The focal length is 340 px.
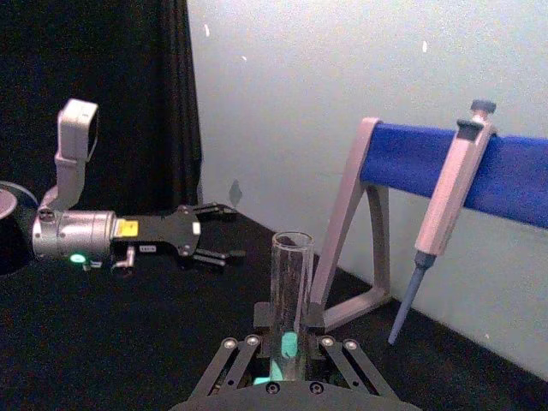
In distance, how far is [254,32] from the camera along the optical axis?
28.17 inches

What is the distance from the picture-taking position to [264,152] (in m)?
0.762

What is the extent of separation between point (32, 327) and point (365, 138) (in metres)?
0.475

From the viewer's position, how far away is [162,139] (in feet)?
3.305

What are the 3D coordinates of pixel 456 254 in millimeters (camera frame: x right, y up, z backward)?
(244, -65, -442)

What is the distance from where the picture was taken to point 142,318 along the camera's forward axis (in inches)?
17.75

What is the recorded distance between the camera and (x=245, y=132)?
31.87 inches

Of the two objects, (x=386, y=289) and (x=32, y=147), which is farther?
(x=32, y=147)

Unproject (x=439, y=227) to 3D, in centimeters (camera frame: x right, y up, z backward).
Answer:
(14.5, -1.9, -29.1)

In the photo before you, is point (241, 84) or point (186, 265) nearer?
point (186, 265)

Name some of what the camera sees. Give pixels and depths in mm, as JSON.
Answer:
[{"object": "tube", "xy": [290, 299], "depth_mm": 136}]

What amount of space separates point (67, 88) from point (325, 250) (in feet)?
2.577

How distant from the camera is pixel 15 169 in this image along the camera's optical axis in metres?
0.808

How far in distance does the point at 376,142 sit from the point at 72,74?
79.8cm

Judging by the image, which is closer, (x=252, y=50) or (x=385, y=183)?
(x=385, y=183)

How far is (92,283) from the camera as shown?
20.78 inches

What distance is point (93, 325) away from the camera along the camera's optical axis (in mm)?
432

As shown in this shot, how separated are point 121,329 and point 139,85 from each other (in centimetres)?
72.4
